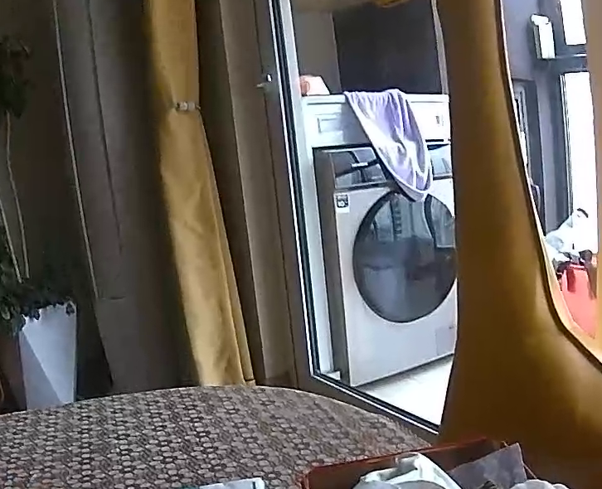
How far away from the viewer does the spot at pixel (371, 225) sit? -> approximately 2055mm
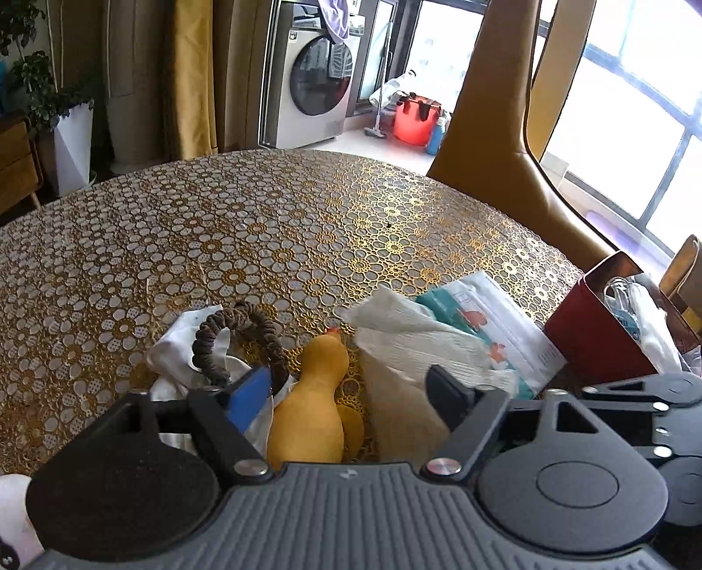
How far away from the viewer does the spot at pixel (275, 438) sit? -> approximately 139mm
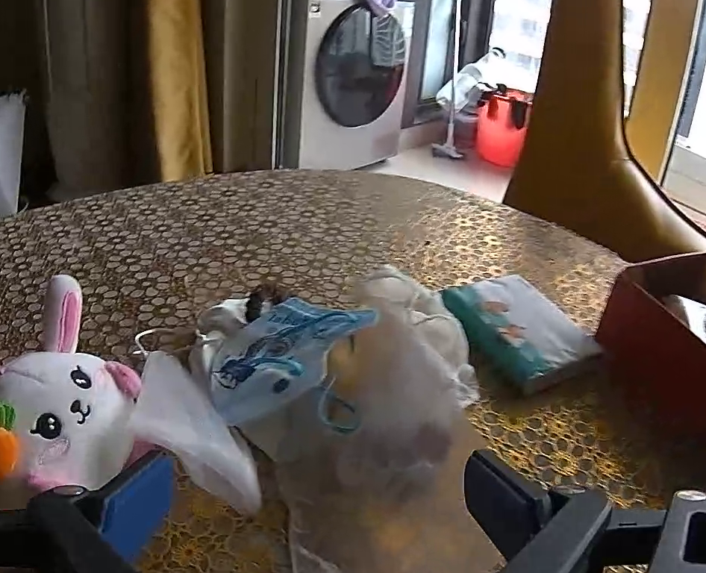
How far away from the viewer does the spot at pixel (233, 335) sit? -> approximately 374mm
